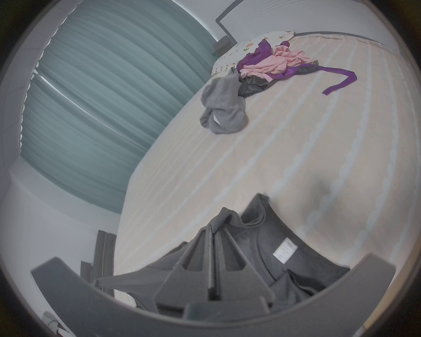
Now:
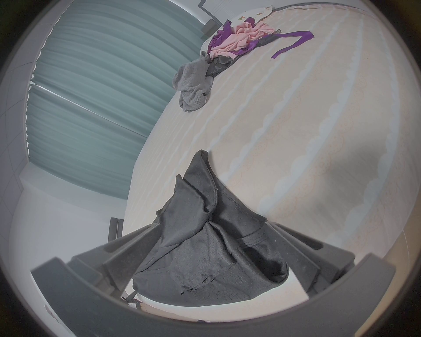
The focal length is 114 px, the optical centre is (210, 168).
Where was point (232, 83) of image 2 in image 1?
[280, 112]
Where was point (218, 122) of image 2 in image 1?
[277, 159]
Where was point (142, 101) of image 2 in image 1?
[146, 111]
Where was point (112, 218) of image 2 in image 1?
[100, 231]
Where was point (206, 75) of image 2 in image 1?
[238, 94]
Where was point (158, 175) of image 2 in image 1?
[176, 206]
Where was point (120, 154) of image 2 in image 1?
[116, 164]
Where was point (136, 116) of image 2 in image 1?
[137, 126]
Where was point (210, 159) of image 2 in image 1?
[274, 207]
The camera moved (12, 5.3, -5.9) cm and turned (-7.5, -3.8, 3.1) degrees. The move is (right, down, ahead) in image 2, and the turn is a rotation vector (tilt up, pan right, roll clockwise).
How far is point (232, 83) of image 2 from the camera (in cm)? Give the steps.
Match in image 1: (280, 112)
Lens distortion: too large to triangulate
Depth by eye ≈ 26.5 cm
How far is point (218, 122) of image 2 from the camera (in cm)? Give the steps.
Match in image 1: (277, 159)
Lens distortion: too large to triangulate
Depth by eye ≈ 24.3 cm
